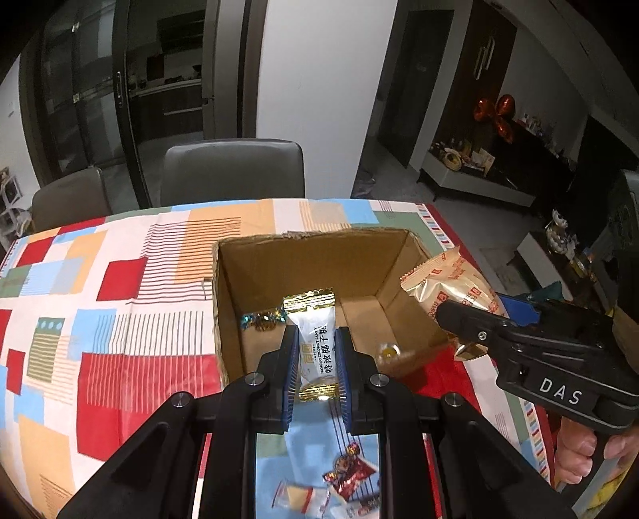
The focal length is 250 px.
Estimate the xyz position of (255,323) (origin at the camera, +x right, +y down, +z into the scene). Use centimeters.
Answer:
(-8.3, 7.1, 32.5)

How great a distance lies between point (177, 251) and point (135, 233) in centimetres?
13.9

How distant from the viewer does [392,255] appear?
0.318 m

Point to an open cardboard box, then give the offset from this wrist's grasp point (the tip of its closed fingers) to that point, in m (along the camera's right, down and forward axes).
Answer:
(303,260), offset (-0.015, -0.048, 0.149)

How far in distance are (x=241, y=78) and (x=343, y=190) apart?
908 millimetres

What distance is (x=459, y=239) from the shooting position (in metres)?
0.557

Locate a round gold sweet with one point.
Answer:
(387,351)

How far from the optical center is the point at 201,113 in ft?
7.578

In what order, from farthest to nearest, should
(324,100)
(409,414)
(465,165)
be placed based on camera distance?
(465,165) → (324,100) → (409,414)

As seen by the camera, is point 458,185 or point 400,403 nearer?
point 400,403

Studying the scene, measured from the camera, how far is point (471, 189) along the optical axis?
2.069m

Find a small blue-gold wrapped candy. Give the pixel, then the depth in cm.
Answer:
[262,319], 32.5 cm

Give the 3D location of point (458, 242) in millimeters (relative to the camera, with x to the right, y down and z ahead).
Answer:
(360, -73, 548)

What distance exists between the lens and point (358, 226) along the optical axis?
1.714 ft

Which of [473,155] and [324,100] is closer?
[324,100]

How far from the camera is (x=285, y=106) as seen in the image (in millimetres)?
997

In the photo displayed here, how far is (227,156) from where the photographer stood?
525 millimetres

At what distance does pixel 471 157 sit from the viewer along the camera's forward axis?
200.8 centimetres

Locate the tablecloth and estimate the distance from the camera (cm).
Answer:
(119, 319), 30.0 cm

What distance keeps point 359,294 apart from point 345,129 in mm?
1118

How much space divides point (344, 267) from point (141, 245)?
1.323ft
